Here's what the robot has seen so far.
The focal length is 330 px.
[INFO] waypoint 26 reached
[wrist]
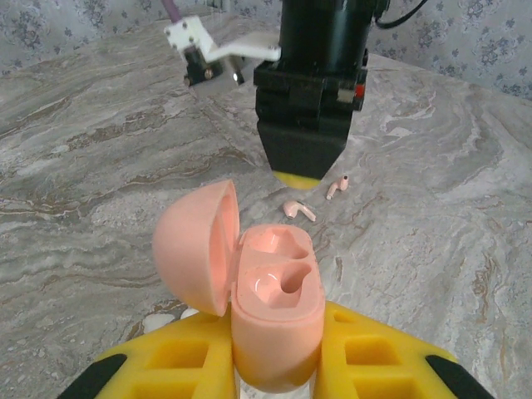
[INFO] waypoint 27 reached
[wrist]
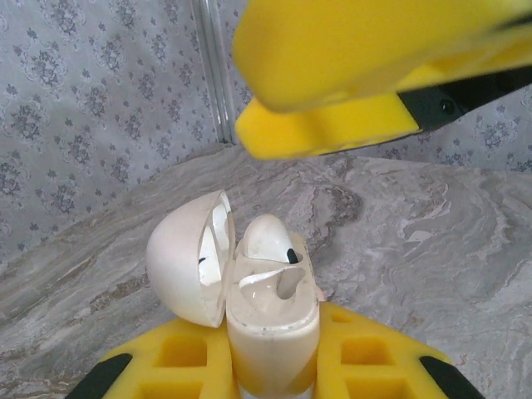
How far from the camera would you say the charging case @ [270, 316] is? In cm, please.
roughly 6.5 cm
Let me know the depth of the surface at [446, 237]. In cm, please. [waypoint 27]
roughly 39.8 cm
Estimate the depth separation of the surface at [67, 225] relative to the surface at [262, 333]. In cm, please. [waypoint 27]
roughly 48.5 cm
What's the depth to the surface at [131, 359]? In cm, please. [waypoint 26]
roughly 6.1 cm
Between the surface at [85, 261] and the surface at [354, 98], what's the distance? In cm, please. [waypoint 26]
roughly 23.6 cm
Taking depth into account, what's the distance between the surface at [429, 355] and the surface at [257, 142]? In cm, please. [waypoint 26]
roughly 34.1 cm
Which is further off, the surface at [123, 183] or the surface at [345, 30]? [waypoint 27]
the surface at [123, 183]
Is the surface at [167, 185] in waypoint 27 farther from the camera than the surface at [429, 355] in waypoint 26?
yes
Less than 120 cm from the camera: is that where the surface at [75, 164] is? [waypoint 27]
yes
